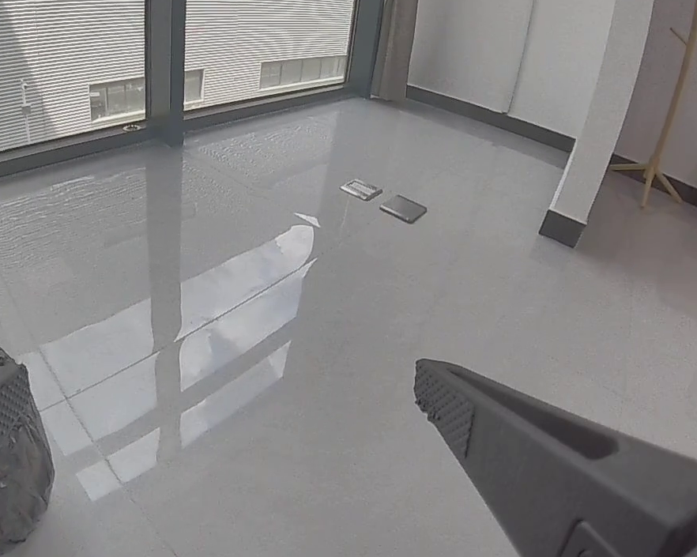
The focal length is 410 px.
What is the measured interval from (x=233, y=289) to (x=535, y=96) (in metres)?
2.247

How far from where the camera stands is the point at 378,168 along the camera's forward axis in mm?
1611

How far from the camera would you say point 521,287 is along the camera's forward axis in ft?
3.802

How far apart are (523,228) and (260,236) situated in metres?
0.925

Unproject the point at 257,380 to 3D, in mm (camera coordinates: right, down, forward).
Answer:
(-157, 188, 745)

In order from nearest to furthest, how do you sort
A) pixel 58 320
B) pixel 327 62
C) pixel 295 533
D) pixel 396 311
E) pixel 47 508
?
pixel 47 508, pixel 295 533, pixel 58 320, pixel 396 311, pixel 327 62

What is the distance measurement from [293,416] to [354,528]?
20.8 centimetres

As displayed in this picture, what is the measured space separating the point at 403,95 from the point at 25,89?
6.988 feet

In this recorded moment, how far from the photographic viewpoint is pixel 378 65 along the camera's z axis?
2351mm

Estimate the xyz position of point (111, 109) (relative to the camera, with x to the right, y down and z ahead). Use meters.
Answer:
(-0.873, -0.613, 1.253)

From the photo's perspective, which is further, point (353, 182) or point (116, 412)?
point (353, 182)

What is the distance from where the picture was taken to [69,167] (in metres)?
1.113

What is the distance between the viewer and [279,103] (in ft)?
6.339

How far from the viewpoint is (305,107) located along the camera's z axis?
2.091 meters

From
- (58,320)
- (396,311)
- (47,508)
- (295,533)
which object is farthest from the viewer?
(396,311)

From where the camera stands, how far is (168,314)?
795mm

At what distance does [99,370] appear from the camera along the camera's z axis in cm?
65.0

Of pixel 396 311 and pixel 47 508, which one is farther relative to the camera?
pixel 396 311

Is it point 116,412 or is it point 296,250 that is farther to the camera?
point 296,250

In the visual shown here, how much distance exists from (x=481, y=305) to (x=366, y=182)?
2.097 feet

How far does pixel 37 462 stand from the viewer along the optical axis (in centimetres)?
34.6

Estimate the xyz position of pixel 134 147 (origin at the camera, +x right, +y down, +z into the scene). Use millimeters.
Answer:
(-785, -471, 1319)

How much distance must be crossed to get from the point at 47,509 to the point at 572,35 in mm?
2823
